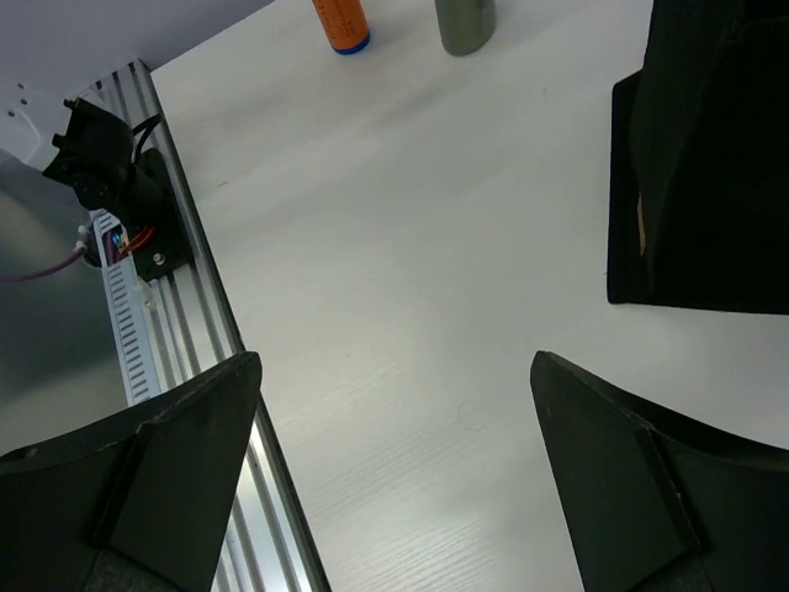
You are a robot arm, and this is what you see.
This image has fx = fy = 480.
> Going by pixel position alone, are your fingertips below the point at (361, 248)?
yes
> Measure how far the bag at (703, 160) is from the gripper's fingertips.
~202 mm
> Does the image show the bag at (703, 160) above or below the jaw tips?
above
